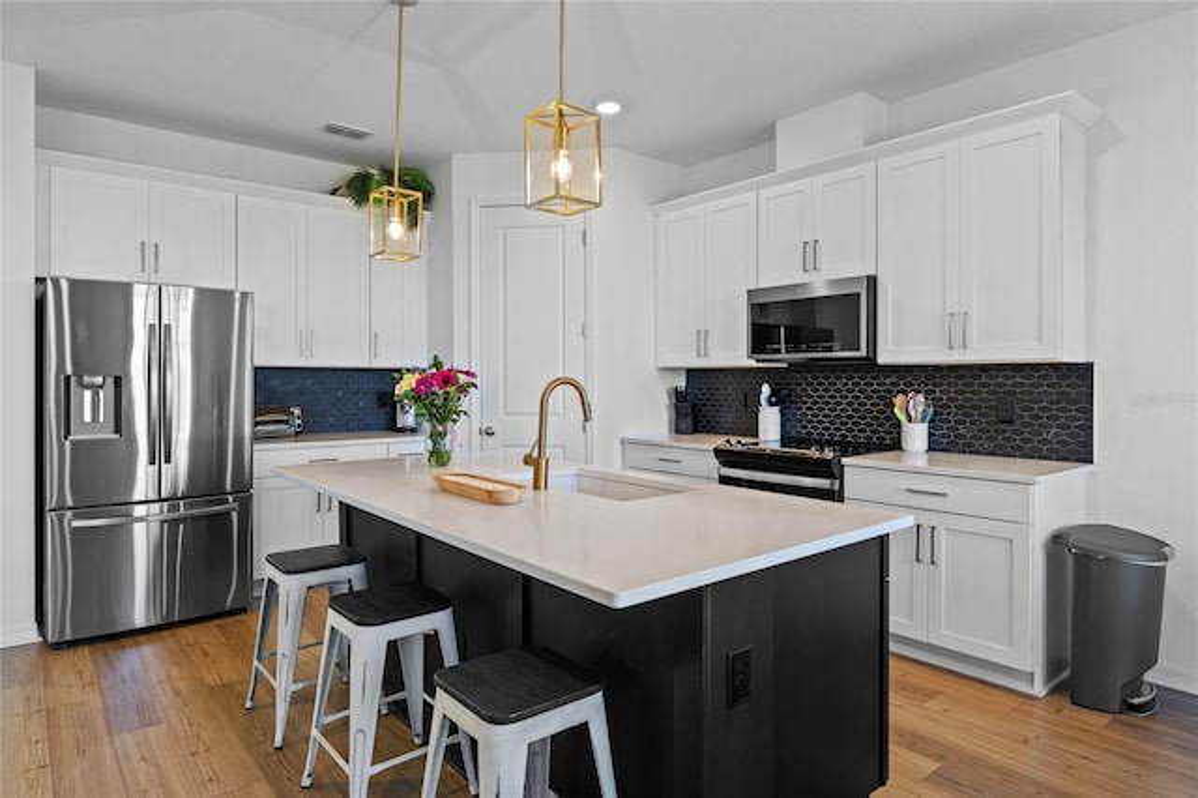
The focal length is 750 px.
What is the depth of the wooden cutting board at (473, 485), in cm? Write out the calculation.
Edge pixels: (433, 479), (521, 496)
Physical size ≈ 27.7 cm
Size in the image = sqrt((521 - 433)^2 + (496 - 479)^2) = 90 px
Depth = focal length * physical size / size in the image = 750 * 27.7 / 90 = 230.8 cm
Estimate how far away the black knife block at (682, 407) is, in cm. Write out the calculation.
Edge pixels: (682, 386), (685, 434)
Physical size ≈ 32.8 cm
Size in the image = sqrt((685 - 682)^2 + (434 - 386)^2) = 48 px
Depth = focal length * physical size / size in the image = 750 * 32.8 / 48 = 512.5 cm
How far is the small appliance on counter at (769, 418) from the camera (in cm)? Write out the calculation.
Edge pixels: (769, 384), (769, 446)
Physical size ≈ 36.5 cm
Size in the image = 446 - 384 = 62 px
Depth = focal length * physical size / size in the image = 750 * 36.5 / 62 = 441.5 cm
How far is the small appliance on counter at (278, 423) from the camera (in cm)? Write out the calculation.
Edge pixels: (254, 422), (303, 421)
Physical size ≈ 29.7 cm
Size in the image = sqrt((303 - 254)^2 + (422 - 421)^2) = 49 px
Depth = focal length * physical size / size in the image = 750 * 29.7 / 49 = 454.6 cm
